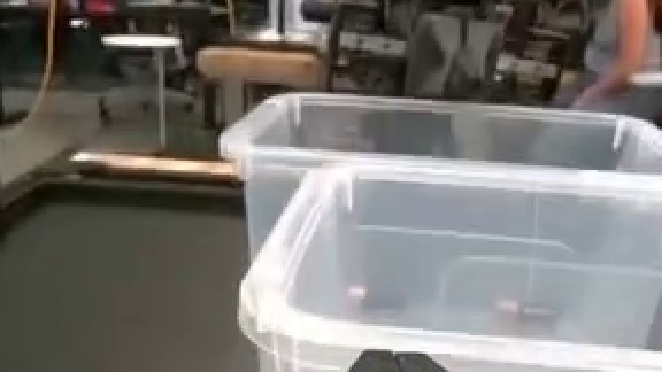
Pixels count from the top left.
Give me the range from the camera to point (624, 237).
1: 1.38 m
2: 0.36 m
3: 0.71 m
Answer:
2
Give me the range from the camera to point (410, 5).
1: 0.20 m
2: 1.04 m
3: 0.60 m
4: 0.35 m
Answer:
3
Give me the range from the camera to point (640, 336).
1: 0.19 m
2: 0.37 m
3: 1.50 m
4: 0.75 m
Answer:
2
Give me the range from the camera to point (417, 21).
1: 0.58 m
2: 0.31 m
Answer:
1
Give me the range from the camera to point (159, 267).
1: 0.64 m
2: 0.34 m
3: 0.18 m
Answer:
1
Give me the range from the camera to point (111, 93).
1: 3.92 m
2: 1.97 m
Answer:
1
What's the camera depth reading for point (444, 262)?
1: 0.37 m
2: 0.60 m
3: 0.98 m
Answer:
1
